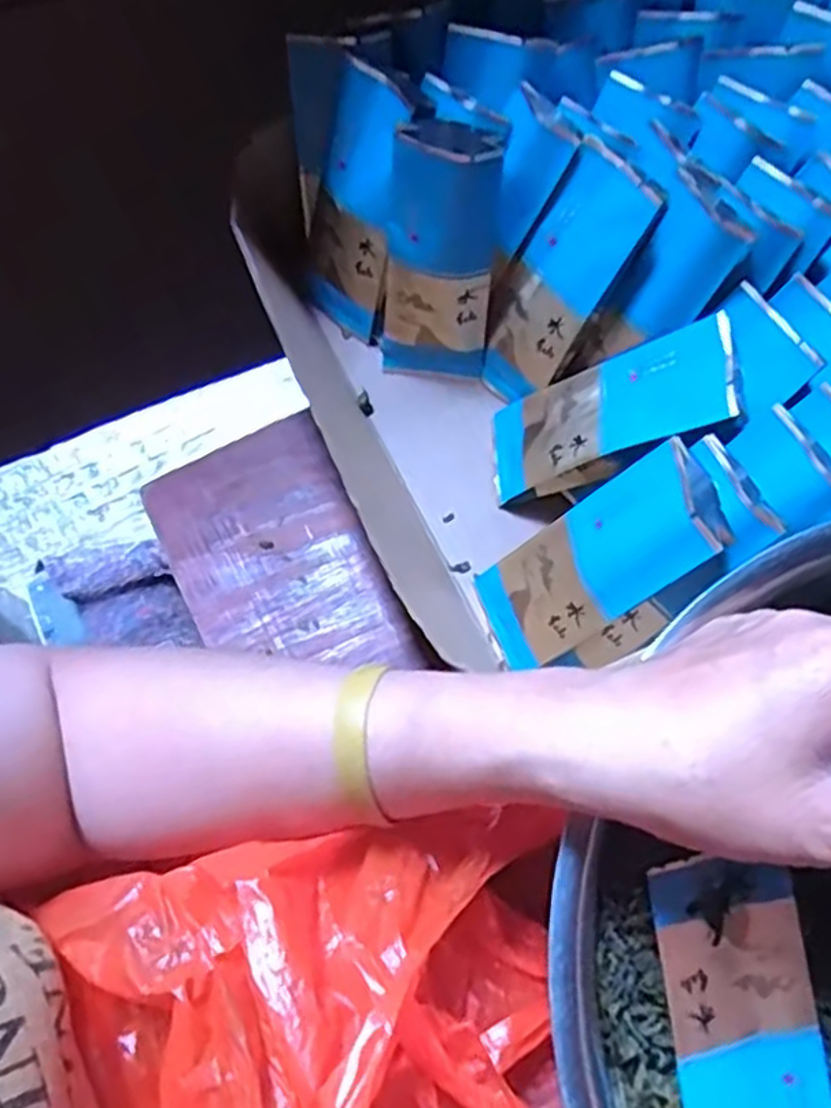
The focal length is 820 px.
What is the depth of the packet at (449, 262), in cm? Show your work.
Edges: (451, 121), (431, 373)
Physical size: about 12.6 cm
Size in the image = sqrt((451 - 431)^2 + (373 - 121)^2) = 253 px
Distance from the camera = focal length * physical size / size in the image = 820 * 12.6 / 253 = 40.8 cm
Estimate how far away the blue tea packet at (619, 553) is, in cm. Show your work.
Edges: (491, 630), (714, 482)
Physical size: about 11.8 cm
Size in the image = sqrt((714 - 491)^2 + (630 - 482)^2) = 268 px
Distance from the camera = focal length * physical size / size in the image = 820 * 11.8 / 268 = 36.1 cm
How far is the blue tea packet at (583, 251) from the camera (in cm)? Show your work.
Edges: (626, 163), (493, 392)
Physical size: about 13.1 cm
Size in the image = sqrt((626 - 493)^2 + (392 - 163)^2) = 265 px
Distance from the camera = focal length * physical size / size in the image = 820 * 13.1 / 265 = 40.5 cm
